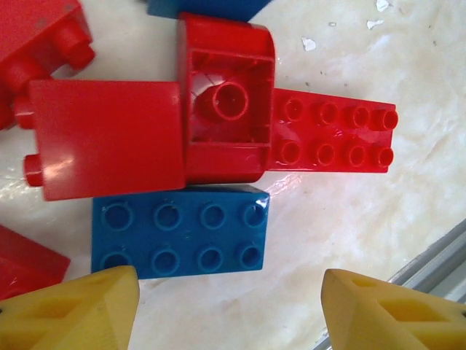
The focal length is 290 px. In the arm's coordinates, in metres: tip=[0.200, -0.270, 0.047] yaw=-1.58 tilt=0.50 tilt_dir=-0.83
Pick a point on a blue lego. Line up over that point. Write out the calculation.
Blue lego: at (198, 230)
Spot straight below the gripper: (217, 266)
Offset right in the picture: about -0.006 m
Offset up in the picture: about 0.014 m
Picture right, in the arm's axes = (cos(yaw), sin(yaw)) = (cos(-1.58), sin(-1.58)) = (-0.009, -1.000)
Picture up, in the arm's axes = (-sin(yaw), cos(yaw)) = (1.000, -0.009)
Move = offset right * picture right + offset up * picture up = -0.006 * (-0.009, -1.000) + 0.014 * (1.000, -0.009) = (0.014, 0.006) m
Goal = tip + move = (0.200, -0.270) + (0.014, 0.006) = (0.214, -0.264) m
Length of the move = sqrt(0.014^2 + 0.006^2) = 0.015 m
Lined up before the move (within 0.02 m)? 0.015 < 0.02, so yes
